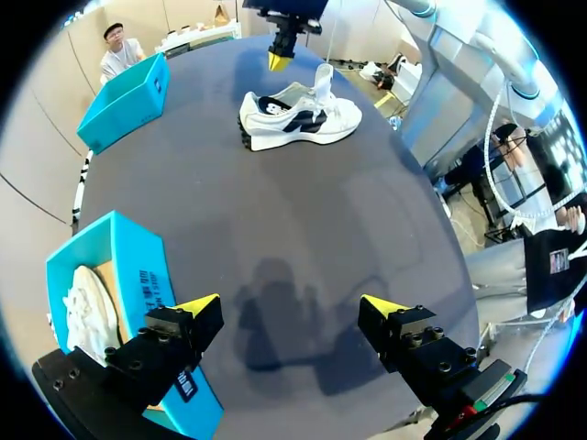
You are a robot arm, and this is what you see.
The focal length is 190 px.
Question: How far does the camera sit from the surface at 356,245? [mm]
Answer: About 344 millimetres.

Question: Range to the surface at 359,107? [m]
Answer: It's 0.483 metres away.

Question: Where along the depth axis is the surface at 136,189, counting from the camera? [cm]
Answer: About 34.8 centimetres from the camera.

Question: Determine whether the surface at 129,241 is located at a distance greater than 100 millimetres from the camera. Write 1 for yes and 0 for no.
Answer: 1

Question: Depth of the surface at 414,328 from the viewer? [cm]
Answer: It's roughly 6.5 centimetres from the lens.

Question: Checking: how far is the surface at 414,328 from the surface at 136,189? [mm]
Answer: Around 528 millimetres, point to point.

